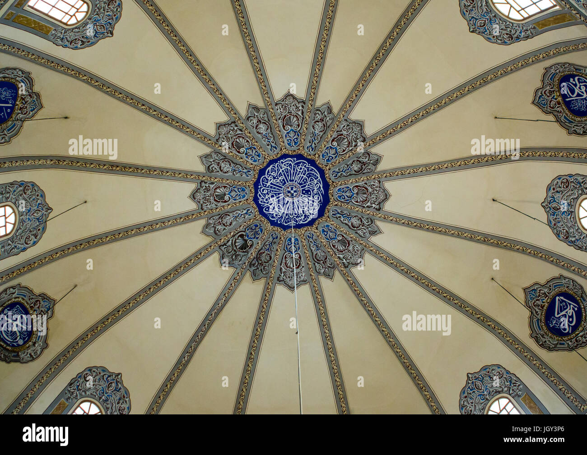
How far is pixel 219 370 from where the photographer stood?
12914 millimetres

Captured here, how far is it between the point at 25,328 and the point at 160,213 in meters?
3.72

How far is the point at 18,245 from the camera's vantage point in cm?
1048

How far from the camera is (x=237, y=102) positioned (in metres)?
12.0

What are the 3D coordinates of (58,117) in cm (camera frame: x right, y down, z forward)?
(-466, -217, 1052)

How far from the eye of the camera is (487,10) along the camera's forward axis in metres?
9.94

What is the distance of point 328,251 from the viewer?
1333 cm

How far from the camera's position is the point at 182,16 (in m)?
10.7

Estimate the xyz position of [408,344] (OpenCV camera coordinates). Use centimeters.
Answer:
(277, 281, 1278)

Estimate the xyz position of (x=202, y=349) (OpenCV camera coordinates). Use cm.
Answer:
(-222, 296, 1289)

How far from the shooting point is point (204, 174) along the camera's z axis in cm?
1251

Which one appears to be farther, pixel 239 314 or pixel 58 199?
pixel 239 314

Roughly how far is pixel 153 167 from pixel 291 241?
150 inches

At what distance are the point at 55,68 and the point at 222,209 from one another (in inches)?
187

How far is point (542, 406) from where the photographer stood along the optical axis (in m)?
11.2

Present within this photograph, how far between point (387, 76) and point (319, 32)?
1.76 meters

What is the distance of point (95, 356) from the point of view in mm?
11867

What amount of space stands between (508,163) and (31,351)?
10755 millimetres

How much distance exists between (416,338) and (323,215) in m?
3.72

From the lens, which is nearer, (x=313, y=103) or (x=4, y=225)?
(x=4, y=225)
